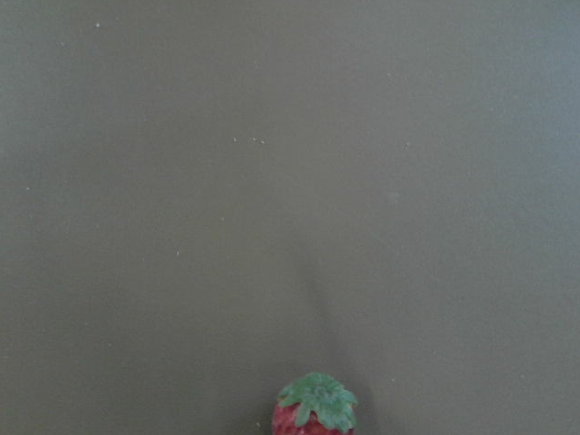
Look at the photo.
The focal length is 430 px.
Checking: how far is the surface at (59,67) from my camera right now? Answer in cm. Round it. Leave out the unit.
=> 21
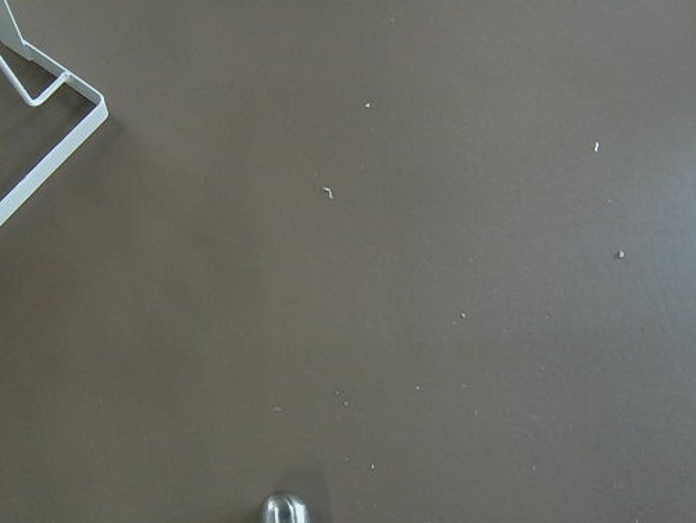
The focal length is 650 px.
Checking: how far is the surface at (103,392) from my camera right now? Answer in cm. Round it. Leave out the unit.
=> 31
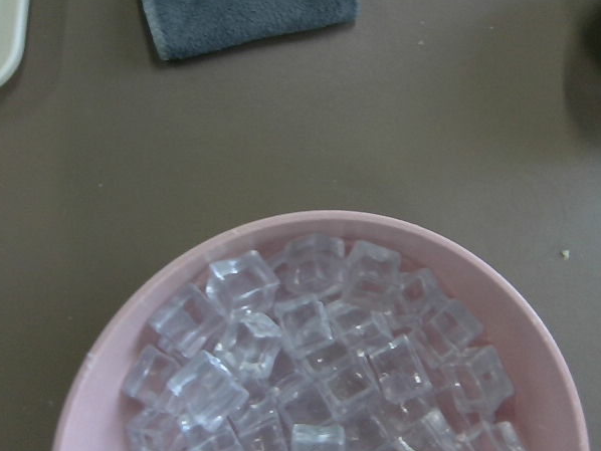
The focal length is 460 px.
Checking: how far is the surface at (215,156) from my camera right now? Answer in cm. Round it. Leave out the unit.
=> 27
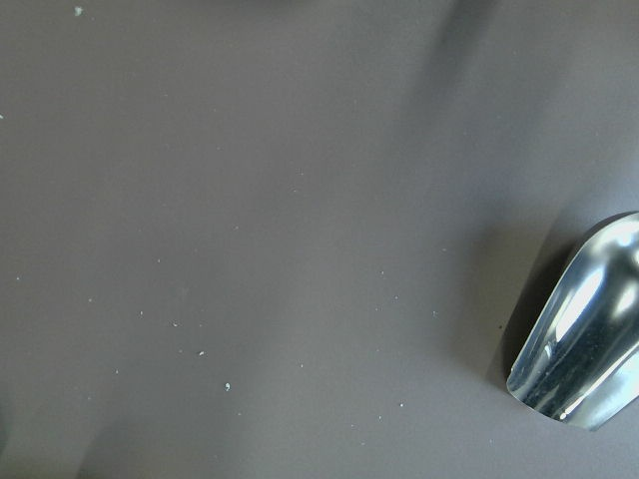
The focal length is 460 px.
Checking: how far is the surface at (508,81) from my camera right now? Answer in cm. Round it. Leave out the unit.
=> 31
